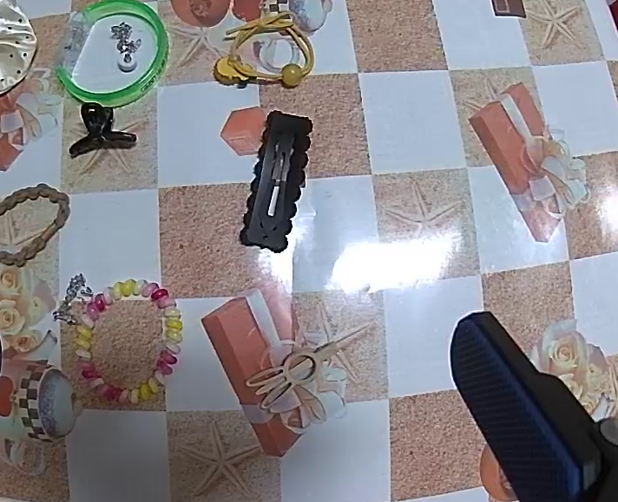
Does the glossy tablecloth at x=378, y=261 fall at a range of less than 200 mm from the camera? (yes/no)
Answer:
No
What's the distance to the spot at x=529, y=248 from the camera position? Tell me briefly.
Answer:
Estimated at 320 mm.
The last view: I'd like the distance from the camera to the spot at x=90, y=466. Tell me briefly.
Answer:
Estimated at 286 mm.
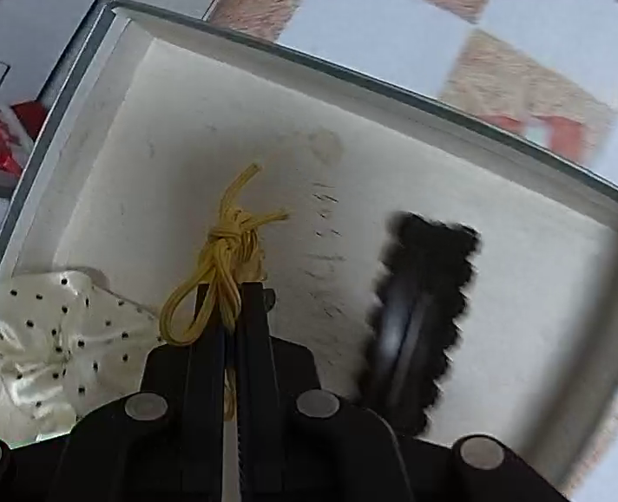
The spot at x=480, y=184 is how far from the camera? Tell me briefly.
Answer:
It's roughly 172 mm from the lens.
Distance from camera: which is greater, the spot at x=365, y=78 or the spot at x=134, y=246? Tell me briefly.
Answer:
The more distant is the spot at x=134, y=246.
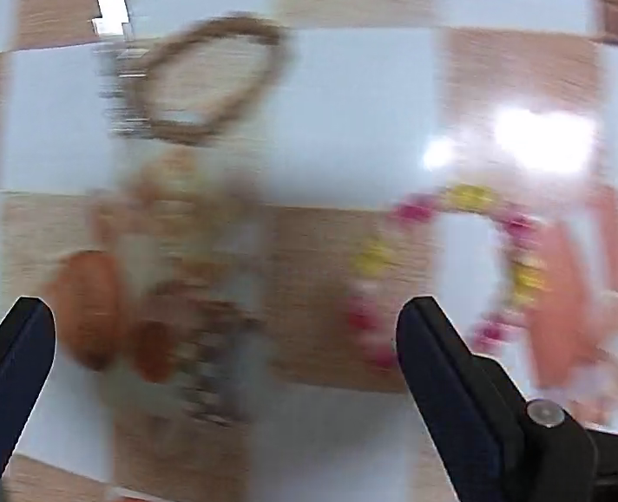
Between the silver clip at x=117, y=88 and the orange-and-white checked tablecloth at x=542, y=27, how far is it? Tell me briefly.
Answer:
Around 170 mm.
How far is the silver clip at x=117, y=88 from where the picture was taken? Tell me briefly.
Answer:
Maybe 201 mm.
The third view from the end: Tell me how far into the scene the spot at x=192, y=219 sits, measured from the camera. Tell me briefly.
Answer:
308 mm from the camera.
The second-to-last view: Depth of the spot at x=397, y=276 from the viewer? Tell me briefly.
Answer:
Close to 170 mm.
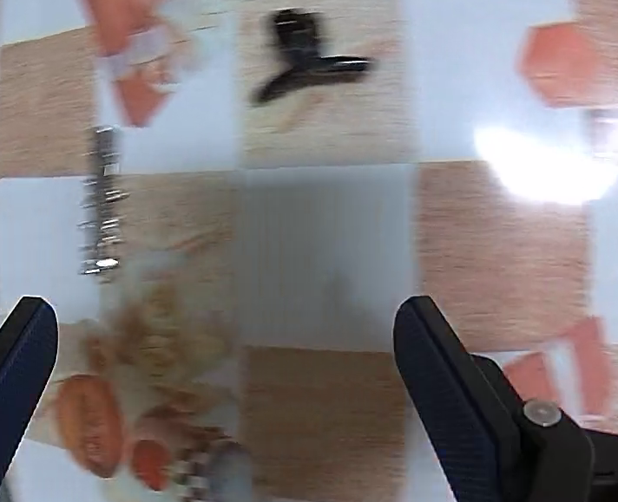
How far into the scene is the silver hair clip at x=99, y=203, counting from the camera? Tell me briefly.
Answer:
I'd say 209 mm.
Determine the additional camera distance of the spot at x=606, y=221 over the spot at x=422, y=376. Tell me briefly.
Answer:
By about 66 mm.
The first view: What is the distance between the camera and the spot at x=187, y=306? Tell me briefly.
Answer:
Somewhere near 303 mm.
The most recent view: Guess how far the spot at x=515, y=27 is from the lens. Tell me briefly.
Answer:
167 mm.
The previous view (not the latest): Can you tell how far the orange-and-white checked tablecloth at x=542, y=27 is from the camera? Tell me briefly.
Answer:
It's about 172 mm away.
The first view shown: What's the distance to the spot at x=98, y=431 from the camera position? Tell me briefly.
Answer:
The spot at x=98, y=431 sits about 289 mm away.
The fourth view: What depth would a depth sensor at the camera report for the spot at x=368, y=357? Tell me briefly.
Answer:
Estimated at 191 mm.
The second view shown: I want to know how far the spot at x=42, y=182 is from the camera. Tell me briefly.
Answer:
Depth: 186 mm.
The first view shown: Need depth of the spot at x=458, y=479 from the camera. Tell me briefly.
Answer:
Estimated at 300 mm.
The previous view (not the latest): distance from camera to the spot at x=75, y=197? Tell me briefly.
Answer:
The camera is 209 mm from the spot at x=75, y=197.
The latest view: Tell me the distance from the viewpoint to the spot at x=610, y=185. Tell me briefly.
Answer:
166 mm.
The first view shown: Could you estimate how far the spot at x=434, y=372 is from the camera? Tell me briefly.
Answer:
Around 307 mm.
